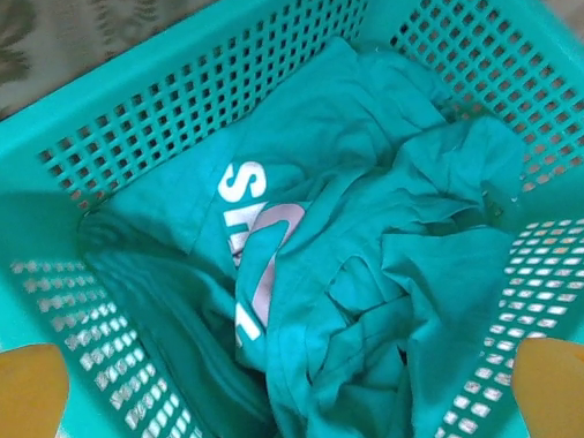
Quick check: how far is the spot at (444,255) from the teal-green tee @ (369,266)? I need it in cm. 5.6cm
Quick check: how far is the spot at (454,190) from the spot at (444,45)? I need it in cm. 11.4cm
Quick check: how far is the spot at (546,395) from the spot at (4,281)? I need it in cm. 18.8cm
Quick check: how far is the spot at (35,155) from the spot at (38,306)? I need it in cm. 7.0cm
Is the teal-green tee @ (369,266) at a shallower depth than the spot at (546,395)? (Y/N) N
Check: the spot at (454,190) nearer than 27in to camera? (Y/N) Y
